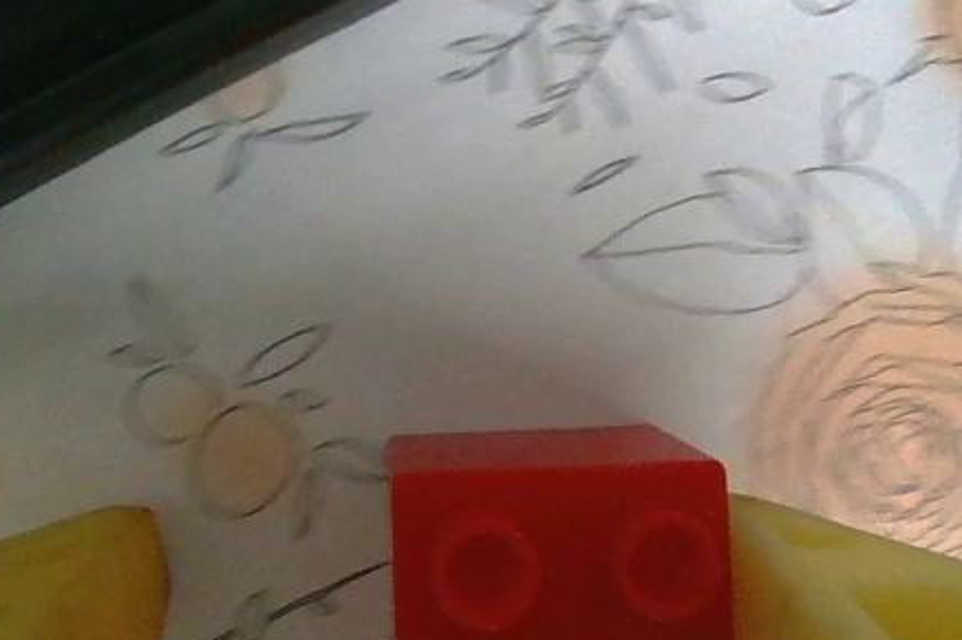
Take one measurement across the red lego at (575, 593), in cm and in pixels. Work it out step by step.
Real size ~ 3.1 cm
Edges: (392, 598), (732, 590)
Apparent size = sqrt((732 - 392)**2 + (598 - 590)**2) = 340 px
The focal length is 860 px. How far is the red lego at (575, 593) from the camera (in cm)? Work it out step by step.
Distance from the camera = focal length * real size / apparent size = 860 * 3.1 / 340 = 7.8 cm
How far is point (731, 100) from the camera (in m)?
0.10
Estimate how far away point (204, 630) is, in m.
0.10
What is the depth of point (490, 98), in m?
0.10
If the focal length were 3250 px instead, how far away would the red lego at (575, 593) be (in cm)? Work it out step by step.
Distance from the camera = focal length * real size / apparent size = 3250 * 3.1 / 340 = 29.6 cm
